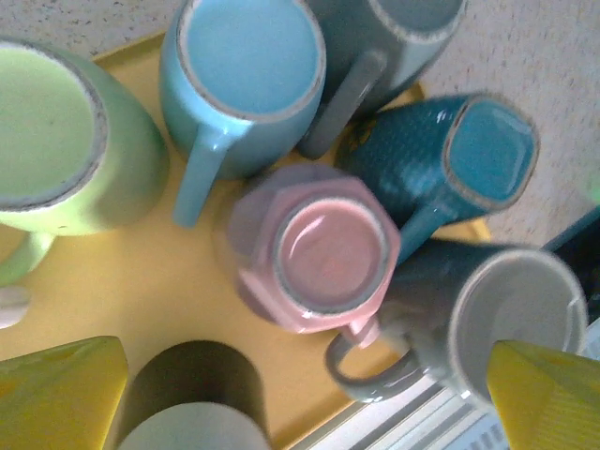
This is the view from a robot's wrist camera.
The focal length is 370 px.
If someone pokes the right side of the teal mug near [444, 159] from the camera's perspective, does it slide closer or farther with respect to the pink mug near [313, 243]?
Closer.
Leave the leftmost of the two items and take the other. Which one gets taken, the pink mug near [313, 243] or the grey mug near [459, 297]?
The grey mug.
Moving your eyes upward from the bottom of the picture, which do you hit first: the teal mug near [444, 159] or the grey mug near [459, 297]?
The grey mug.
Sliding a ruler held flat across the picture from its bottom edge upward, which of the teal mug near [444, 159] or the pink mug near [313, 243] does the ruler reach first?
The pink mug.
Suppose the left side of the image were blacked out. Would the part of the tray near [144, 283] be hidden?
Yes.
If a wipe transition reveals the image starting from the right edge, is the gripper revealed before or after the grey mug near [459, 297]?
After.
